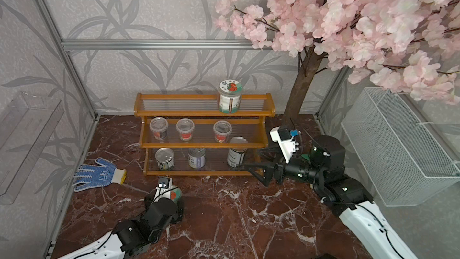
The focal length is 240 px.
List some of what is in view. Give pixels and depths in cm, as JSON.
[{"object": "blue dotted work glove", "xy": [88, 177], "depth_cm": 99.3}, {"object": "artificial cherry blossom tree", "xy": [416, 16], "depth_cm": 59.6}, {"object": "white mesh wire basket", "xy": [404, 158], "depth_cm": 63.0}, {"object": "purple flower seed can", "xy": [197, 158], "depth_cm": 95.7}]
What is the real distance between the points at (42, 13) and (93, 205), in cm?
72.3
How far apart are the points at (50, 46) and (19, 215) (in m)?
0.620
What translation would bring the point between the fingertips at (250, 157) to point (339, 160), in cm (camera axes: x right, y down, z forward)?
16.3, -0.8, -15.6
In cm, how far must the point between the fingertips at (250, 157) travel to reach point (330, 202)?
23.2
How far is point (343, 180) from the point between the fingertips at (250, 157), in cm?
23.2
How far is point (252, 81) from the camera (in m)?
1.138
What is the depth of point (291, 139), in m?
0.598
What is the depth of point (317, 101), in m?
1.217
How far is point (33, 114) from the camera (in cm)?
83.6
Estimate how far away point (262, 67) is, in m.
1.077
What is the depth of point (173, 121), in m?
0.907
